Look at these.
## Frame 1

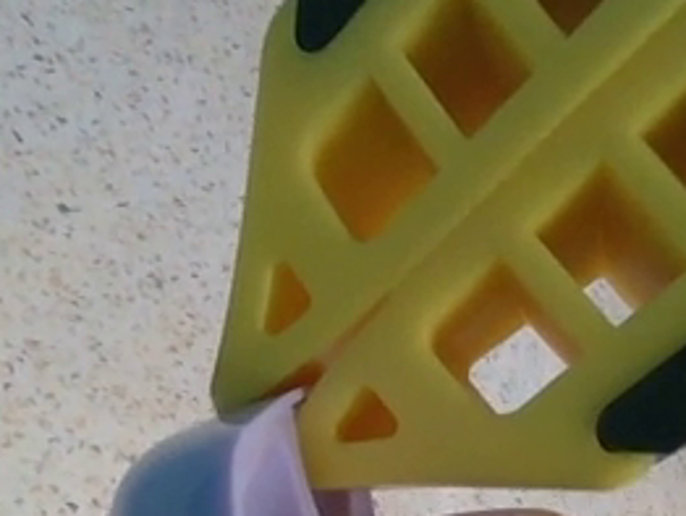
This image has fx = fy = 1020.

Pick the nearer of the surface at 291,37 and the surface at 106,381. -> the surface at 291,37
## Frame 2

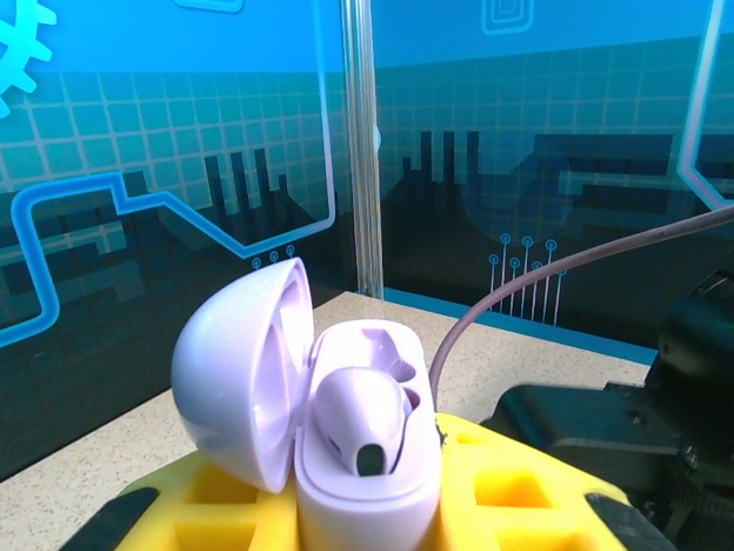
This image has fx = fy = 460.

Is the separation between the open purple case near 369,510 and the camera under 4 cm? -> no
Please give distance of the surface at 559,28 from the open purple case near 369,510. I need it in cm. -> approximately 71.1 cm
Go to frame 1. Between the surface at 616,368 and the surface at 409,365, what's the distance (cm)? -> approximately 1.8 cm
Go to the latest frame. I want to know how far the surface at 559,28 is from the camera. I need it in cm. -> approximately 61.0 cm
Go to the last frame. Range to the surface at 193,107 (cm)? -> approximately 59.2 cm
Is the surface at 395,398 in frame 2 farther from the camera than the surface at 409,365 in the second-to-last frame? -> no
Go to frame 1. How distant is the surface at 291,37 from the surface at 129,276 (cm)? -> approximately 26.3 cm
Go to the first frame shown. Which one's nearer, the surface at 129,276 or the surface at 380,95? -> the surface at 380,95
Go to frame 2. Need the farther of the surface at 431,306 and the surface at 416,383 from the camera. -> the surface at 431,306
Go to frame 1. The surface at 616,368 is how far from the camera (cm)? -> approximately 7.7 cm
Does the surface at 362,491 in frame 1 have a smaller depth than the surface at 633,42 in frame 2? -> yes
